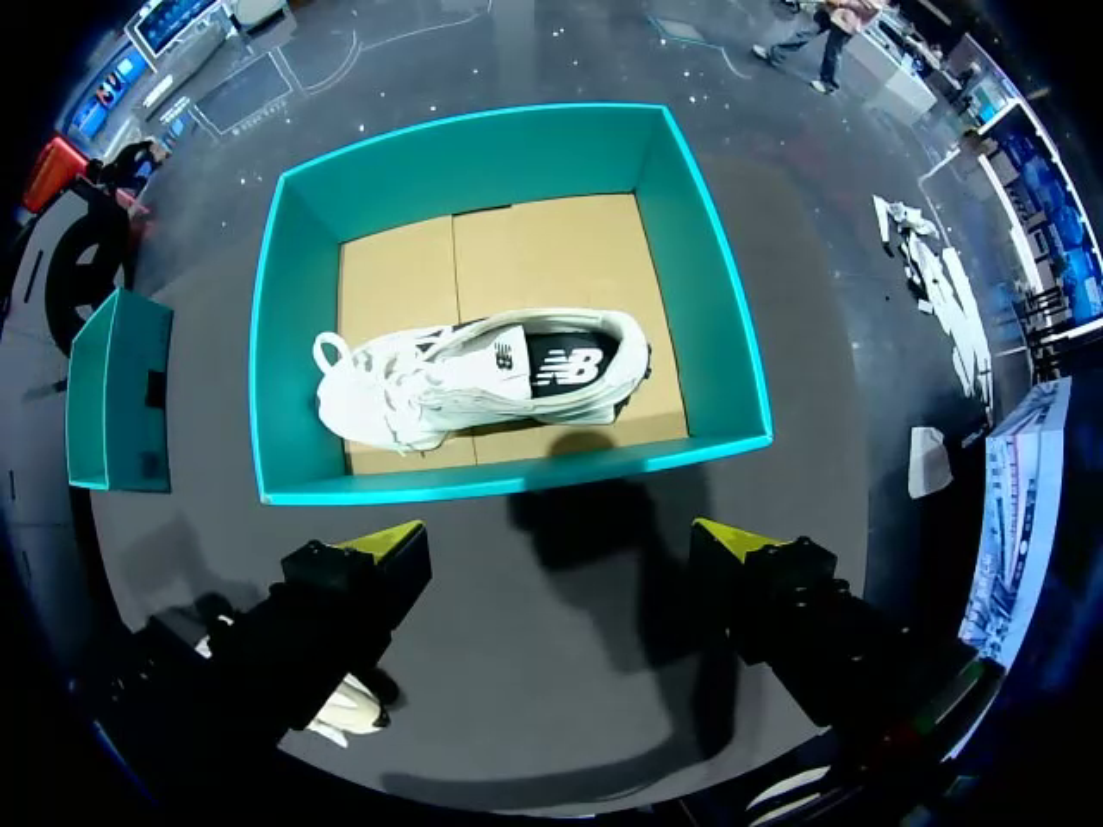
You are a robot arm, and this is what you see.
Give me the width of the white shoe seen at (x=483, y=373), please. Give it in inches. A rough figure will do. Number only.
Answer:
3
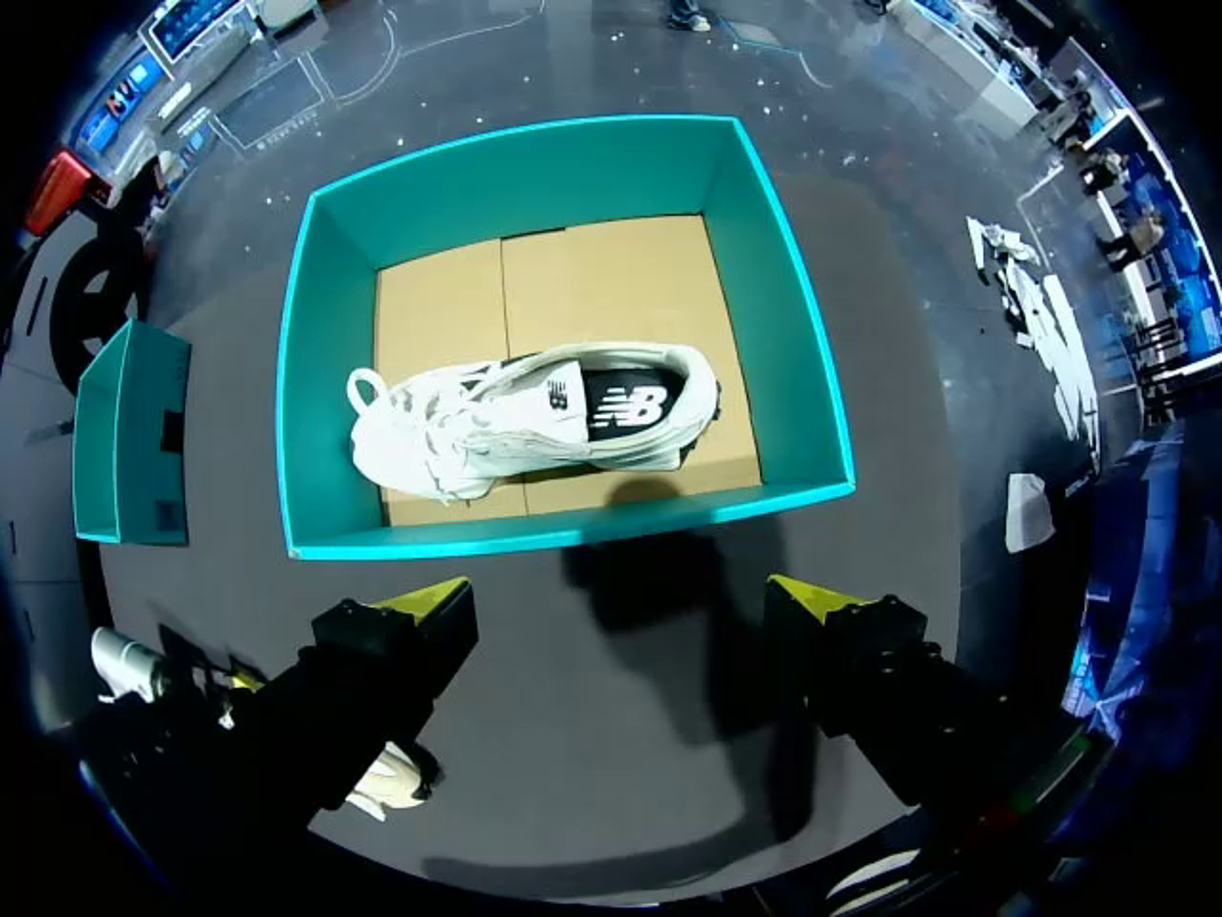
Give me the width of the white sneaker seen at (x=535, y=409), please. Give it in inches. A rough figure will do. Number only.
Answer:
3
